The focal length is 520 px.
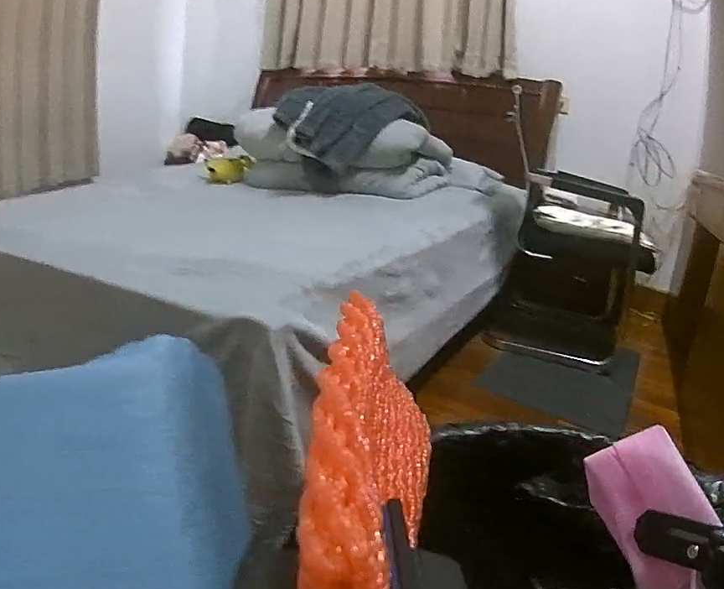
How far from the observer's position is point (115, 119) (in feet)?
8.784

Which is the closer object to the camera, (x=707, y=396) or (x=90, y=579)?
(x=90, y=579)

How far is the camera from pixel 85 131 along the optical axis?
243.3 centimetres

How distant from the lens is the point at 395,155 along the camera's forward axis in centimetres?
173.4

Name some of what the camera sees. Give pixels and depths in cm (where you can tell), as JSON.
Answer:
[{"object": "orange foam net", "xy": [362, 478]}, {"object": "mask", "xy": [638, 478]}, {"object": "bin", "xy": [518, 504], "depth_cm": 33.0}, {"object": "black chair", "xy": [583, 245], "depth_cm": 155.6}]

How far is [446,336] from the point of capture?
1460 mm

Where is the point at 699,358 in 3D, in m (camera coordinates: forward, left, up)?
(1.335, -1.036, -0.149)

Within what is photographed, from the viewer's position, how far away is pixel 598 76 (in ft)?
7.064

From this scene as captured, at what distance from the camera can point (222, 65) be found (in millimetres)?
3133

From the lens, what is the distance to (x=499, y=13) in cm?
224.7

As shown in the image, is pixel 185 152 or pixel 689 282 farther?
pixel 185 152

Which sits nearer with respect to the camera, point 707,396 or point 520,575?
point 520,575

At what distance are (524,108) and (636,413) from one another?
1539 millimetres

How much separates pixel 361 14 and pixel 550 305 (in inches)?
72.44

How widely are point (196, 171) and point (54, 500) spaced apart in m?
2.256

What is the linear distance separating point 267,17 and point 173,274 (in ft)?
8.484

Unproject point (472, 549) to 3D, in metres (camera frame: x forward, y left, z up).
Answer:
(0.338, -0.083, -0.184)

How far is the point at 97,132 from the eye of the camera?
2.502 meters
